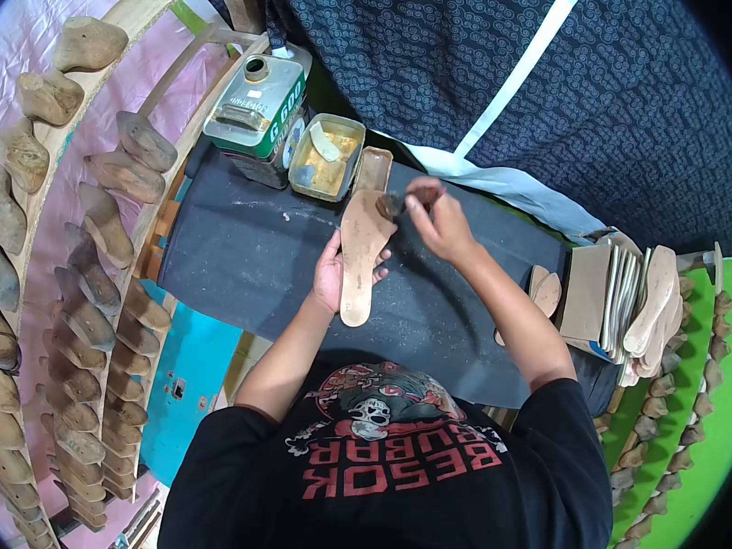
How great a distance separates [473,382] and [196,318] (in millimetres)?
809

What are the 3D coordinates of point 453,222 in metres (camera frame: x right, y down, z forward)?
(0.120, -0.070, 0.366)

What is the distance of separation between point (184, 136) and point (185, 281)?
311 mm

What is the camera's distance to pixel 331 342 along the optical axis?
0.555m

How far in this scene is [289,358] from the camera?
0.421m

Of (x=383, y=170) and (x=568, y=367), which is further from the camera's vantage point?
(x=383, y=170)

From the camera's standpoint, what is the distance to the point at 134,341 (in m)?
0.458

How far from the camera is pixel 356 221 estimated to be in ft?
1.548

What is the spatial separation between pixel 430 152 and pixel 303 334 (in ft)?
1.776

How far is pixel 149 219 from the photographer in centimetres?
36.6

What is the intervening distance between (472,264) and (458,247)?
35 millimetres

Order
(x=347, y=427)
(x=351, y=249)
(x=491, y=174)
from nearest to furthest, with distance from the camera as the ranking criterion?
(x=347, y=427), (x=351, y=249), (x=491, y=174)

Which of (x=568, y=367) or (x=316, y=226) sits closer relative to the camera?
(x=568, y=367)

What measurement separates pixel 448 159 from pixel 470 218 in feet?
0.625

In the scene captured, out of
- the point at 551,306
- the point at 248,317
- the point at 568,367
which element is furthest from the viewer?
the point at 551,306

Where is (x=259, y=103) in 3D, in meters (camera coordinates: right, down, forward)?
(-0.151, -0.251, 0.334)

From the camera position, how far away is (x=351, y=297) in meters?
0.466

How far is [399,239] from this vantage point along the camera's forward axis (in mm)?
640

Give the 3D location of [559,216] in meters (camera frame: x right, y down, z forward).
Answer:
(0.690, -0.198, 0.809)

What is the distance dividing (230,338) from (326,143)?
62.1 cm

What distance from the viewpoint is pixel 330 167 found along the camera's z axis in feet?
1.863

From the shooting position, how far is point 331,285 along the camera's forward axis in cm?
46.7
